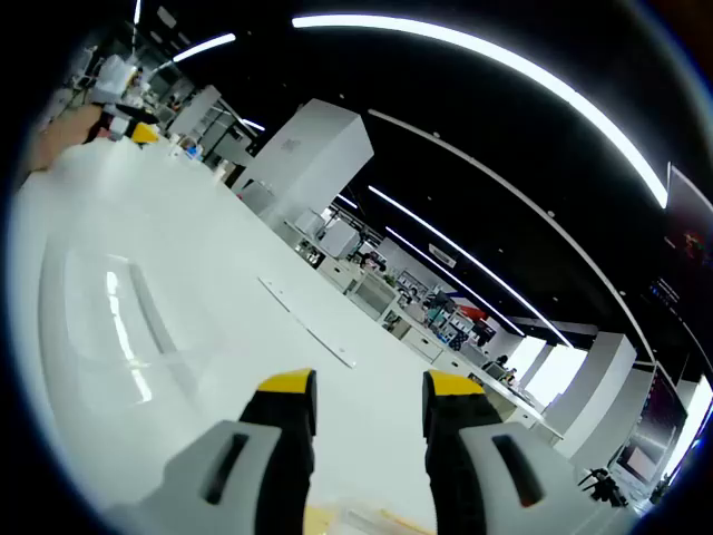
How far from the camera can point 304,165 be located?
2.852 meters

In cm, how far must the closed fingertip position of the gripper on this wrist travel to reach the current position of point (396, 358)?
65.1

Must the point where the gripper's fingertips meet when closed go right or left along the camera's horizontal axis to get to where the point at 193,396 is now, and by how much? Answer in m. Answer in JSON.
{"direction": "left", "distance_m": 0.164}

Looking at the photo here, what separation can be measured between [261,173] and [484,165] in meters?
3.011

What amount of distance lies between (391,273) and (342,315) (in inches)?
158.21

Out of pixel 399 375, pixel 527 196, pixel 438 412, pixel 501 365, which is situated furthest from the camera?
pixel 501 365

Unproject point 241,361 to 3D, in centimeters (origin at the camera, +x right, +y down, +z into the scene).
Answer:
(-15.3, 10.9, 23.3)

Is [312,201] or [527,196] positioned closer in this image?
[527,196]

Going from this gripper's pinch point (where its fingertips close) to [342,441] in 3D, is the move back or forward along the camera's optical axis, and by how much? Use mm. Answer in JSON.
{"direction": "forward", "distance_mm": 93}

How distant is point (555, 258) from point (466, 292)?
2160 mm

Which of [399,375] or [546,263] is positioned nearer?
[399,375]

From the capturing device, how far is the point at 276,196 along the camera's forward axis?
2834 mm

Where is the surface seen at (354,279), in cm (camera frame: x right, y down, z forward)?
(-16.8, 9.8, 253.8)

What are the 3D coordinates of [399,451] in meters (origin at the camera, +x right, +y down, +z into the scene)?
(0.041, 0.260, 0.259)

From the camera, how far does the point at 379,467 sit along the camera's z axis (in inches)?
8.15

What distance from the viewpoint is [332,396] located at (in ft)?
0.998

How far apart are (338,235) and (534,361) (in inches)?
195.11

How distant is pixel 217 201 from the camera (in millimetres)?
837

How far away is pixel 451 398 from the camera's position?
0.078m

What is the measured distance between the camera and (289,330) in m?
0.403

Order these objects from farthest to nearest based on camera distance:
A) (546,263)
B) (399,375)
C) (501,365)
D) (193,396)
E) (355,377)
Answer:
(501,365)
(546,263)
(399,375)
(355,377)
(193,396)

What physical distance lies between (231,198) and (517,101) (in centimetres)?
234.9

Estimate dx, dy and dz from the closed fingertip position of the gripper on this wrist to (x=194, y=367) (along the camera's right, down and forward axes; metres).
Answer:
(-0.183, 0.039, 0.038)

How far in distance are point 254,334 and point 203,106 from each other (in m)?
7.399

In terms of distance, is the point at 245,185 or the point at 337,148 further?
the point at 337,148

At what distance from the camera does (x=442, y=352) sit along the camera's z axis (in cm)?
220.6

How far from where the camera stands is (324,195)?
352.9 cm
